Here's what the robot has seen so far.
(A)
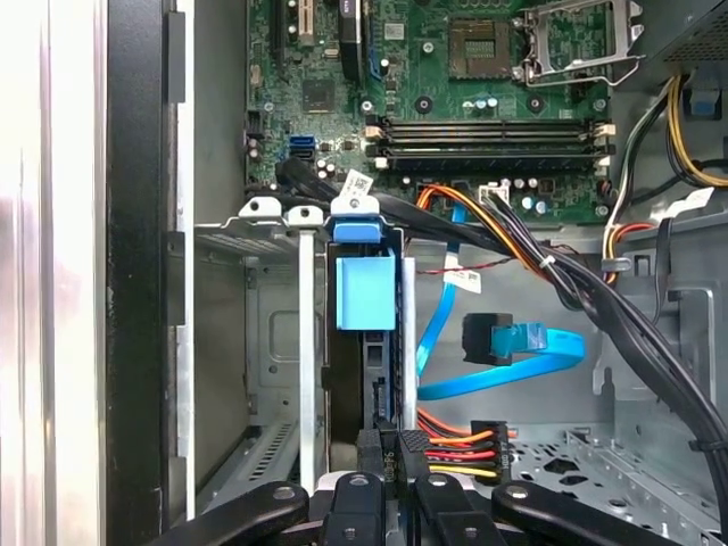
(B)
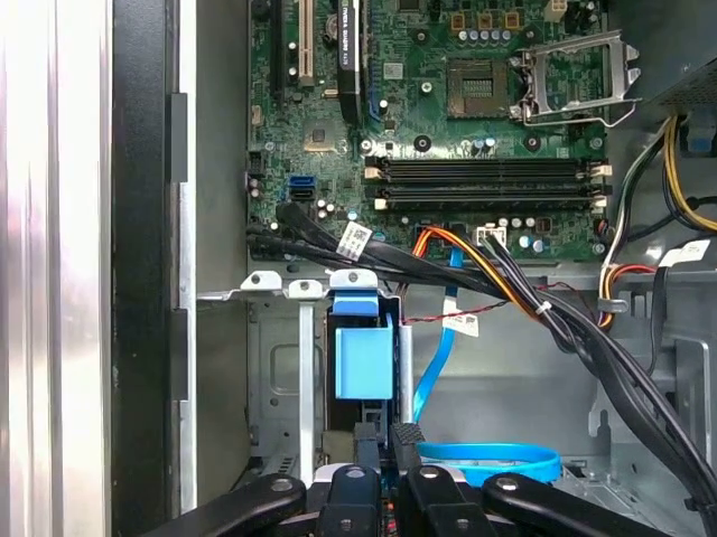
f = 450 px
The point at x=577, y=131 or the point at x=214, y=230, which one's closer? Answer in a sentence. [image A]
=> Between the point at x=214, y=230 and the point at x=577, y=131, the one that comes first in depth is the point at x=214, y=230.
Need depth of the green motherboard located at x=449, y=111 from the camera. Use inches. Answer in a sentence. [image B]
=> By my estimate, the green motherboard located at x=449, y=111 is 12.1 inches from the camera.
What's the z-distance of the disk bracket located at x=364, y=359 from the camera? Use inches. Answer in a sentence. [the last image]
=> By my estimate, the disk bracket located at x=364, y=359 is 6.5 inches from the camera.
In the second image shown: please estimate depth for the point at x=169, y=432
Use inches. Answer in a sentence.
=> The camera is separated from the point at x=169, y=432 by 6.0 inches.
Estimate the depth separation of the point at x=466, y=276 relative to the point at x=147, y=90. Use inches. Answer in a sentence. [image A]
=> Behind the point at x=147, y=90, at a greater camera distance, sits the point at x=466, y=276, by 4.5 inches.
